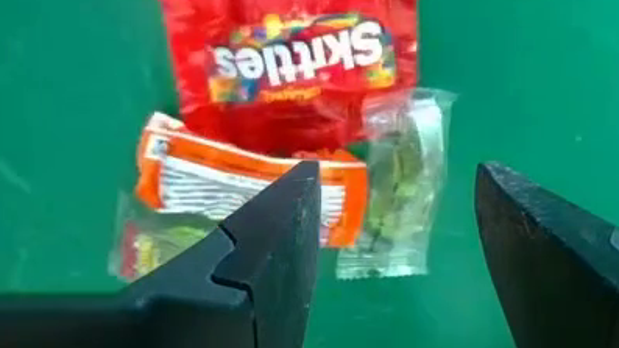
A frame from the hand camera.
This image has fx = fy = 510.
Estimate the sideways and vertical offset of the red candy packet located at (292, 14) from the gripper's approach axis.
Left 33 millimeters; up 26 millimeters
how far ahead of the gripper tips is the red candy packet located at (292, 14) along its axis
66 millimeters
